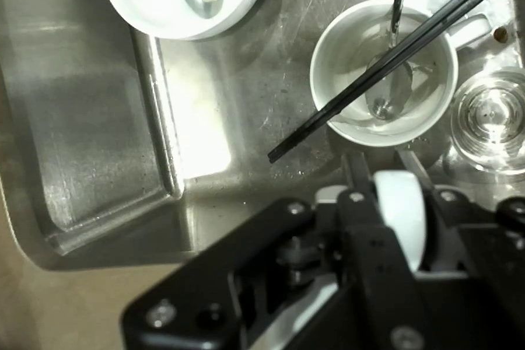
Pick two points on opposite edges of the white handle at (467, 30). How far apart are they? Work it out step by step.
Actual size ≈ 3.0 cm
Endpoints: (450, 39), (488, 20)
Apparent size = √((488 − 450)² + (39 − 20)²) = 42 px
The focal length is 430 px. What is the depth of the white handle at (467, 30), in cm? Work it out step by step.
Depth = focal length × actual size / apparent size = 430 × 3.0 / 42 = 30.7 cm
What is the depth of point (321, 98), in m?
0.342
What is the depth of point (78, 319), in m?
0.300
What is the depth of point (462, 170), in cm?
38.0
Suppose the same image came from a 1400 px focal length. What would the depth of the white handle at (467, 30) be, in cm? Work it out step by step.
Depth = focal length × actual size / apparent size = 1400 × 3.0 / 42 = 100.0 cm
